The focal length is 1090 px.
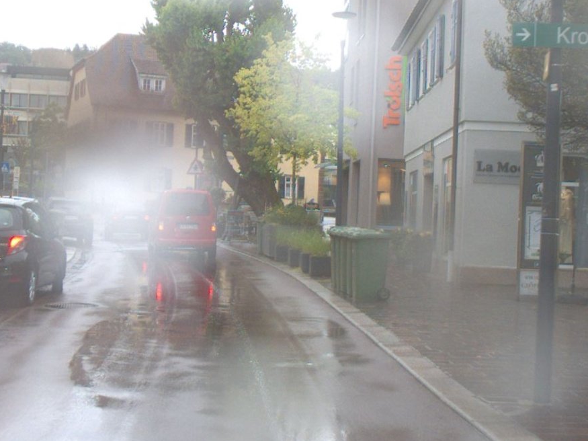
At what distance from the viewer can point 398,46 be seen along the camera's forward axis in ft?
107

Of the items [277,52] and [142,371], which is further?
[277,52]

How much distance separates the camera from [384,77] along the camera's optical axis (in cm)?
3844

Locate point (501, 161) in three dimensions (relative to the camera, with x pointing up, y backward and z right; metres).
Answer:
(1.11, -21.57, 4.08)

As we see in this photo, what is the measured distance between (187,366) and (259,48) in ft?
91.1

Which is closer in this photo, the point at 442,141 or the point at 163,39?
the point at 442,141

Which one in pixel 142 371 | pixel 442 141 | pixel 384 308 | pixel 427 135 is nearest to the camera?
pixel 142 371

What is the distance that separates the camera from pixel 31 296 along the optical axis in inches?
608

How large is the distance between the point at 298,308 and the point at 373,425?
8752 millimetres

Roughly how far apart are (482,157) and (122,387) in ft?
45.2

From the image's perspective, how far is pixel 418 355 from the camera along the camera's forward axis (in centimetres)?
1089

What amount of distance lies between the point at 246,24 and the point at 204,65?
609 cm

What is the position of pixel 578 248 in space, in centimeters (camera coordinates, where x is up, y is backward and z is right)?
(-45, -1859, 480)

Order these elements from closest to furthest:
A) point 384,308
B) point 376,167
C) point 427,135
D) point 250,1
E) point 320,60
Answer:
point 384,308
point 427,135
point 320,60
point 376,167
point 250,1

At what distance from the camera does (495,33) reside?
70.6 ft

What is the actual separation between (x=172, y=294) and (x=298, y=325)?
15888 mm

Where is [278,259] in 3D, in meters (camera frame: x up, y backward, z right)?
(-0.98, -28.79, -0.42)

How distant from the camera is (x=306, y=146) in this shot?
1173 inches

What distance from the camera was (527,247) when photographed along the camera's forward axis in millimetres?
18498

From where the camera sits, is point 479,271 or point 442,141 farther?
point 442,141

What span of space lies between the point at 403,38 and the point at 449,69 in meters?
7.48

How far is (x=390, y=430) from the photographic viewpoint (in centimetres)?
752

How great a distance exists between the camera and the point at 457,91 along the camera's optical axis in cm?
2275
